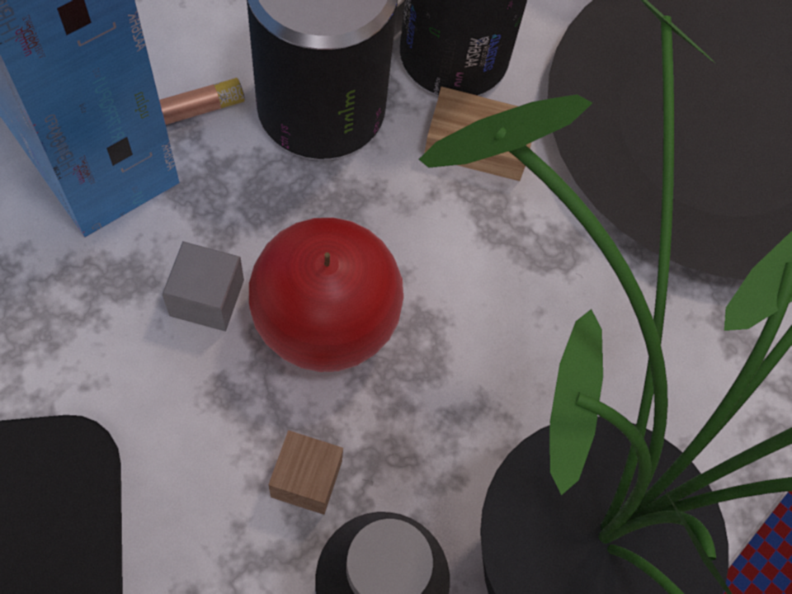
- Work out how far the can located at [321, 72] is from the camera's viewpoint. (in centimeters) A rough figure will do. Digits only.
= 50
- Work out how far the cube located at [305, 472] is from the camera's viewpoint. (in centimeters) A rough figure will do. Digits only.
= 49
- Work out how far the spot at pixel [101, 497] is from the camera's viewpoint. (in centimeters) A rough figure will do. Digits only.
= 49
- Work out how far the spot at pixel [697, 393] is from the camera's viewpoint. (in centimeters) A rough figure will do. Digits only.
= 54
